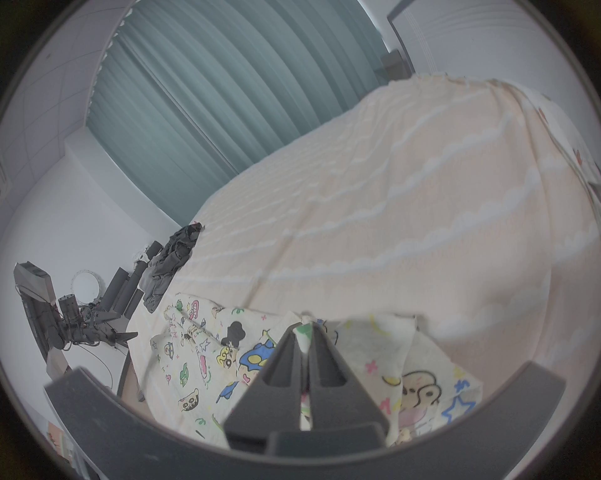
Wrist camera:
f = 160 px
(1) Using depth, how far is the surface at [199, 367] from the surface at [405, 262]? I need it in inches. Roughly is fine.
Solution: 12 in
(2) Report the point-to-point distance between the surface at [395, 281] and the surface at [190, 160]. I need it in inches. Roughly is fine.
Solution: 83 in
(3) Please tell me the depth of the surface at [276, 104] as seen from the camera. I need it in inches. Roughly is fine.
Solution: 42 in
(4) How far off is the surface at [276, 104] from the surface at [200, 187]? I need it in inches. Roughly is fine.
Solution: 53 in
(5) Please report the distance between the lens and the surface at [395, 281]. I need it in inches. Roughly is fine.
Solution: 5 in
(6) distance from camera to the surface at [200, 187]? I need it in inches. Roughly is fine.
Solution: 70 in
(7) how far away is the surface at [405, 262] from the camera in this shot
I need it in inches. Roughly is fine.
Solution: 5 in
(8) distance camera the surface at [344, 174]
I need it in inches. Roughly is fine.
Solution: 12 in
